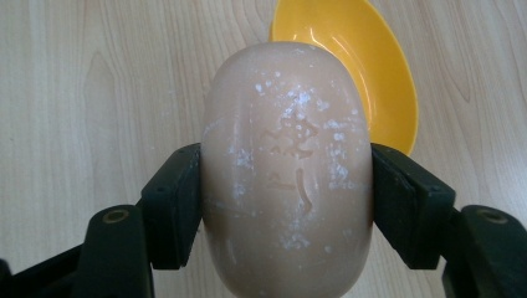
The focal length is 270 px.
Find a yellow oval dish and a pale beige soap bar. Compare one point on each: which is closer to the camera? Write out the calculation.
Yellow oval dish: pixel (337, 25), depth ≈ 18.2 cm
Pale beige soap bar: pixel (286, 158), depth ≈ 7.6 cm
Compare the depths: 7.6 < 18.2
Closer: pale beige soap bar
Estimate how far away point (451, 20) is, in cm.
22.9
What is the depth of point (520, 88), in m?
0.222
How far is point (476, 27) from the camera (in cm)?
22.9
